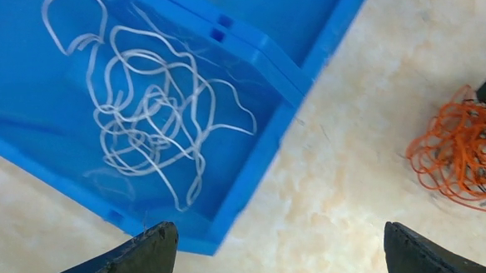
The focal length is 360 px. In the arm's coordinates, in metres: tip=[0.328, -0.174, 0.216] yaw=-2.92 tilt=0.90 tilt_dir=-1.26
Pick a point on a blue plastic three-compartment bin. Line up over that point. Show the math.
Blue plastic three-compartment bin: pixel (4, 90)
Where the gripper would land: (301, 211)
Error right in the image ~ -0.246 m
Error up in the image ~ 0.104 m
Image right, in the arm's axes = (cos(yaw), sin(yaw)) = (cos(-2.92), sin(-2.92)) = (-0.976, -0.220)
Image up, in the arm's axes = (-sin(yaw), cos(yaw)) = (0.220, -0.976)
Move = error right * image right + error up * image up = -0.246 * (-0.976, -0.220) + 0.104 * (0.220, -0.976) = (0.263, -0.047) m
Target = tip + move = (0.328, -0.174) + (0.263, -0.047) = (0.591, -0.221) m
Distance to move = sqrt(0.263**2 + (-0.047)**2) = 0.267 m
Lined up already (within 0.02 m)? 0.267 >= 0.02, so no
